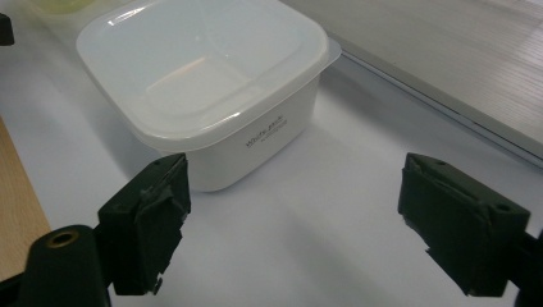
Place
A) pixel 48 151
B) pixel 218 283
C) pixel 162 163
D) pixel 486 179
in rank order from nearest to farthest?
pixel 162 163
pixel 218 283
pixel 486 179
pixel 48 151

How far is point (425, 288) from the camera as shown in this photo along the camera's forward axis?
0.141 metres

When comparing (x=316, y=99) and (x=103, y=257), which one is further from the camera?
(x=316, y=99)

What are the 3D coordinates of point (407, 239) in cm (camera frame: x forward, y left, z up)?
(15.4, -7.6, -4.8)

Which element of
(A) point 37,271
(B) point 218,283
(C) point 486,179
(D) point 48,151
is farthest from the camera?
(D) point 48,151

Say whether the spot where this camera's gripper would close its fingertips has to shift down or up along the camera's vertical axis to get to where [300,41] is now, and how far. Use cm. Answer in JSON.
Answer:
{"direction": "up", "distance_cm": 6.8}

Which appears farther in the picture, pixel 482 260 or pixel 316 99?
pixel 316 99

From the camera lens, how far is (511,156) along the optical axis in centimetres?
17.8

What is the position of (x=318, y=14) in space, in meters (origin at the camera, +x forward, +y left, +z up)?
(0.245, -0.042, 0.123)

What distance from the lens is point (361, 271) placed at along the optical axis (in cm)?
14.6

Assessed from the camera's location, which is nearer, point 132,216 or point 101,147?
point 132,216

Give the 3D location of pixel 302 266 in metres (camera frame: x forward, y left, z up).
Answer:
(0.149, -0.017, -0.061)

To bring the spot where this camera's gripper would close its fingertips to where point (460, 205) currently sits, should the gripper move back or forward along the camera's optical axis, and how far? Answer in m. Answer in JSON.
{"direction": "back", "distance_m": 0.045}

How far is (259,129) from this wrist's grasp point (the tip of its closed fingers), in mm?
43

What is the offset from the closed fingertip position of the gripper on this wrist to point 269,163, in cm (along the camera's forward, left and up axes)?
(7.2, 1.0, 0.0)

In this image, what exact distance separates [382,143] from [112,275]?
0.562 feet

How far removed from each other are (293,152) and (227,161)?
5.5 cm

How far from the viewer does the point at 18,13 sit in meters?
0.292

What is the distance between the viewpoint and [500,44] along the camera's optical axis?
0.705 feet

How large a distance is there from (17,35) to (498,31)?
0.434 meters

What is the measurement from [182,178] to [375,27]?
217 millimetres

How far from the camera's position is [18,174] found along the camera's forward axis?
19.0 centimetres

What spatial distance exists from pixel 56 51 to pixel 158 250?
27.7cm

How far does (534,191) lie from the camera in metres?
0.165

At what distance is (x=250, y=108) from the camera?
12.6 centimetres

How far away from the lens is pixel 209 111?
0.125 metres
